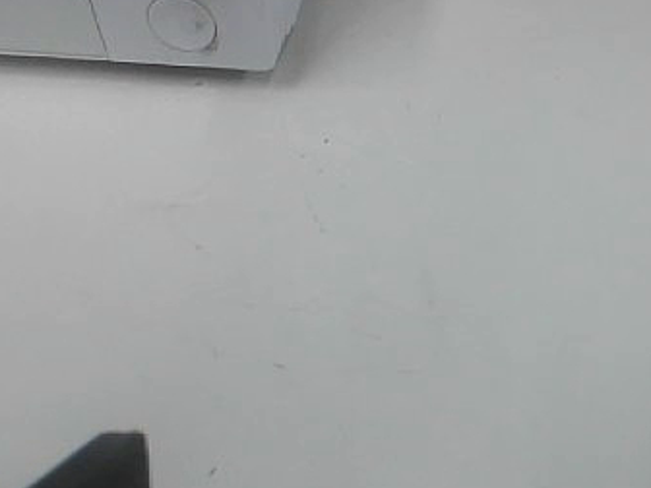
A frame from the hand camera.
Input: Checking: how far is the spot at pixel 223,163 from my camera right now?
[A] 513 mm [B] 969 mm
Output: [A]
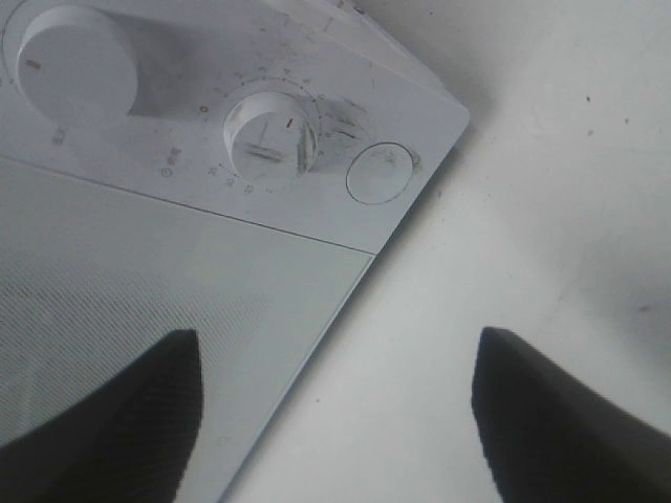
Input: Checking: how far is the spot at pixel 104,281 from my camera right now?
[A] 248 mm [B] 164 mm
Output: [A]
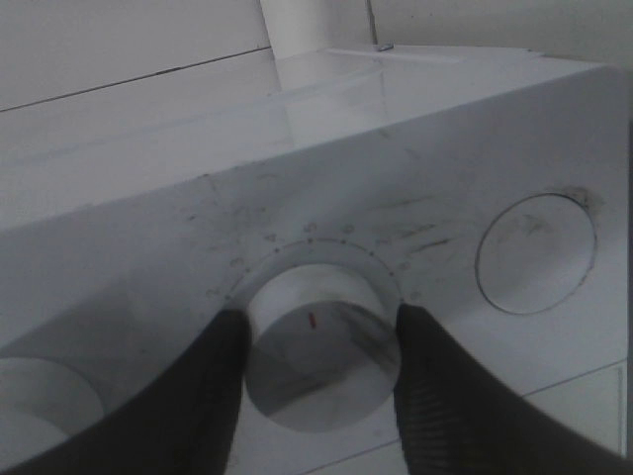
Input: Checking: how far is the spot at pixel 366,277 from my camera right now?
[A] 26 mm [B] 124 mm [C] 57 mm
Output: [B]
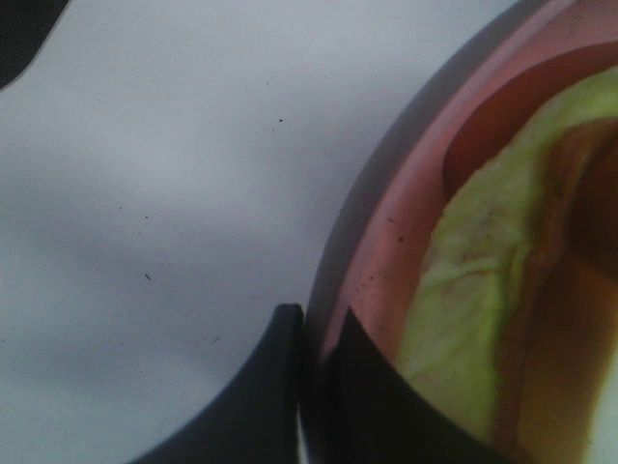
Input: Checking: how far is the spot at pixel 365,295 from my camera right now?
[A] 54 mm [B] 115 mm
Output: [B]
